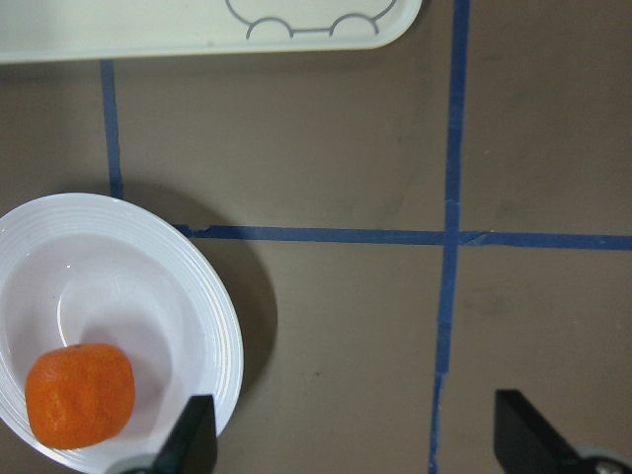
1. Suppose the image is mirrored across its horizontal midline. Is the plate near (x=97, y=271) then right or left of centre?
left
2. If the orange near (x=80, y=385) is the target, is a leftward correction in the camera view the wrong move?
no
